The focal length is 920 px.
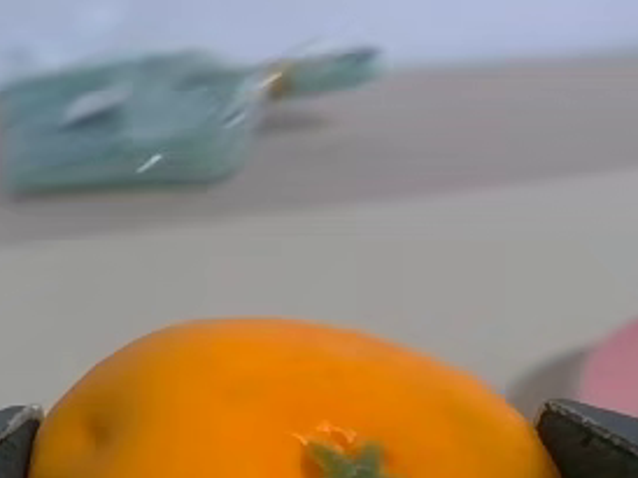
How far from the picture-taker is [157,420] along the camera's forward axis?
8.2cm

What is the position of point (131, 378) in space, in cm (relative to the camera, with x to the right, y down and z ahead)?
(-1.8, 1.4, 8.9)

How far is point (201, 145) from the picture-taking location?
456mm

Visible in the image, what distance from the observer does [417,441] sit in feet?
0.290

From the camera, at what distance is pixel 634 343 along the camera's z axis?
0.309 metres

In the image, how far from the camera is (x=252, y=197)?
0.443 metres

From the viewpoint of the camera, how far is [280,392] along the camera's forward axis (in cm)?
8.8

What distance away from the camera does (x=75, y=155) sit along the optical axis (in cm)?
44.8

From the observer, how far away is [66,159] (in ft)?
1.455

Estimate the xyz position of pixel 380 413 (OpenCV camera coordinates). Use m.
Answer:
(0.006, 0.017, 0.090)

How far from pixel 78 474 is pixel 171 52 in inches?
18.67

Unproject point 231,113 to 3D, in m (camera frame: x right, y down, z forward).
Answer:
(-0.045, -0.062, 0.472)

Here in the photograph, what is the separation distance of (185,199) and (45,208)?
65mm

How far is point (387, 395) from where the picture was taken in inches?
3.65

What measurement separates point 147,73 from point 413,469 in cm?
45.8
